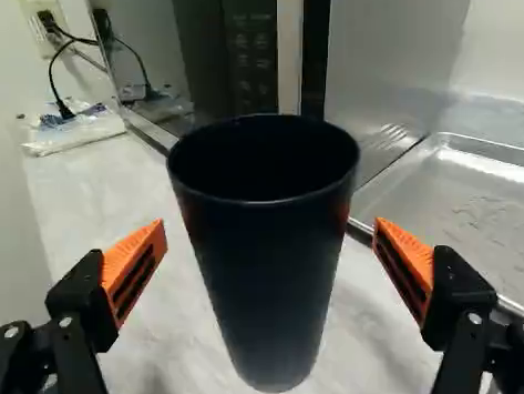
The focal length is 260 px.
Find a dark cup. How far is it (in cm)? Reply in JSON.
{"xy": [263, 182], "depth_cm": 17.5}
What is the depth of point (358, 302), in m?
0.229
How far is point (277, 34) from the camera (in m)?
0.183
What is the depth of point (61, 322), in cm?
10.1
